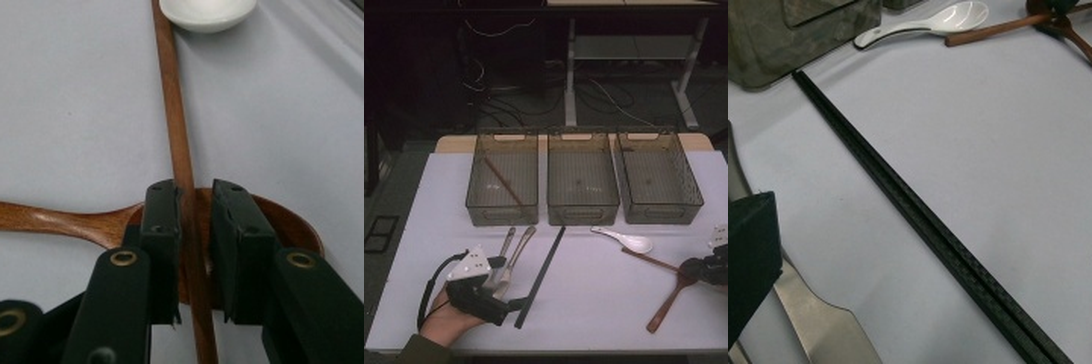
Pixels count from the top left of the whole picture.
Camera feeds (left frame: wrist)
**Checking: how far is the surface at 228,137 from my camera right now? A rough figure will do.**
About 139mm.

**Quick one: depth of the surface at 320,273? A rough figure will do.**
About 64mm.

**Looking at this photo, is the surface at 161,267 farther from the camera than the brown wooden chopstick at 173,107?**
Nope.

